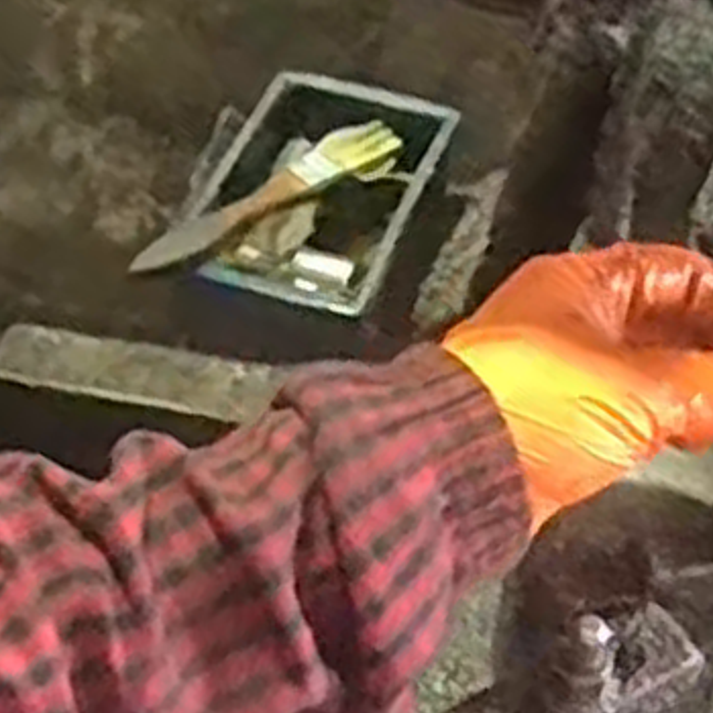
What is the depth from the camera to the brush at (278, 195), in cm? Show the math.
Edges: (131, 261), (400, 138)
Physical size across the view: about 13.5 cm
Size in the image = sqrt((400 - 131)^2 + (261 - 138)^2) = 296 px
Focal length: about 1470 px
Distance from the camera = focal length * physical size / size in the image = 1470 * 13.5 / 296 = 67.0 cm
